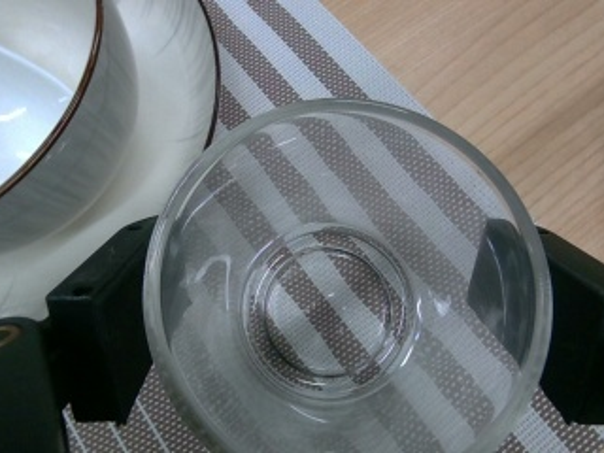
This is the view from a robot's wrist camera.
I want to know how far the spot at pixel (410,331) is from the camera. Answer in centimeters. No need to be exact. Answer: 13 centimetres
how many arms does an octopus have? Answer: an octopus has eight arms.
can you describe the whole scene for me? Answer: a clear glass bowl sits between two black gripper fingers, seen from above. under it is a brown and white striped cloth or placemat on a light wood surface. at the upper left there's a white bowl with a brown rim on a matching plate.
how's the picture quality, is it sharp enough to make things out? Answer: it's a bit soft and grainy, but the main things are easy to make out.
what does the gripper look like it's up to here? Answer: gripping or moving a glass bowl
